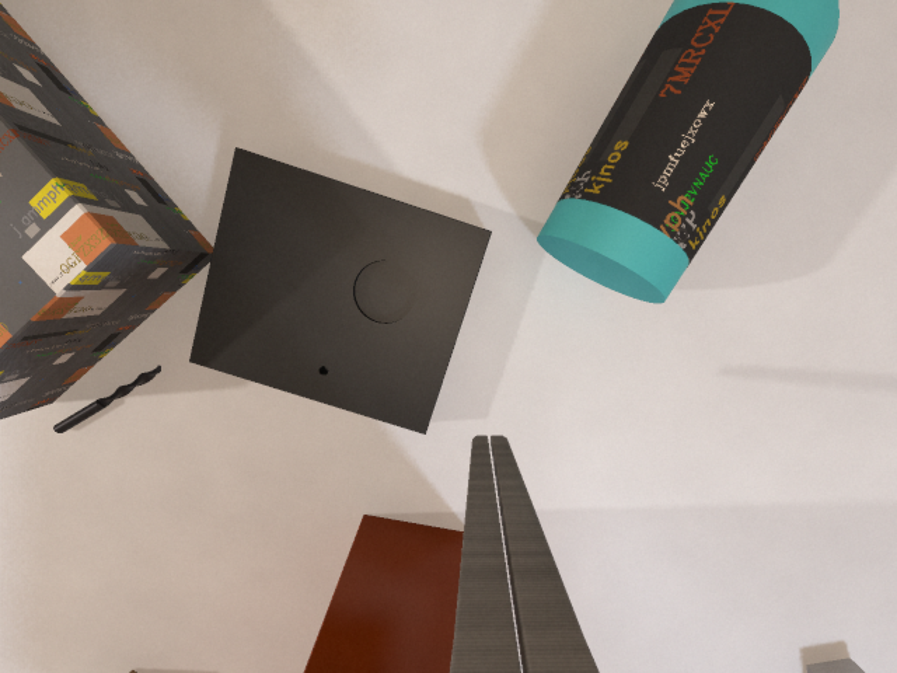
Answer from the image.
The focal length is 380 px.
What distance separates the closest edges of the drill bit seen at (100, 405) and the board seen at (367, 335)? 25 mm.
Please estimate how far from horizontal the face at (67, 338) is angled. 90°.
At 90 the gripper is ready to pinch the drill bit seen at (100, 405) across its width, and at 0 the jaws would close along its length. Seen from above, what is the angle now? 29°.
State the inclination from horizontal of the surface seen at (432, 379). 0°.
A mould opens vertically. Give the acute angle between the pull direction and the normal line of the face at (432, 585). 90°.
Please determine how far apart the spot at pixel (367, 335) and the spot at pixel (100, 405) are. 142 mm.
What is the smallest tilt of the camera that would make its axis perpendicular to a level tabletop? 9°.
